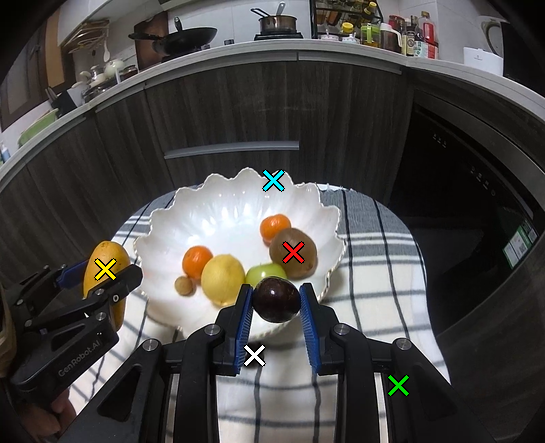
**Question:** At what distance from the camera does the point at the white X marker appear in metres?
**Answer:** 0.195 m

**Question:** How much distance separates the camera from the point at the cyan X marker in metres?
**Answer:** 0.342 m

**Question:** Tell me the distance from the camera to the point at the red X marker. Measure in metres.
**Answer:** 0.243 m

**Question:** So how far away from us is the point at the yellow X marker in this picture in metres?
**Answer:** 0.120 m

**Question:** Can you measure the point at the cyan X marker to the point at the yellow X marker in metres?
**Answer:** 0.281 m

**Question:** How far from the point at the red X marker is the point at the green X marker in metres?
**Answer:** 0.201 m

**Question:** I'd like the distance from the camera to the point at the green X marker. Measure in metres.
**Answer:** 0.045 m

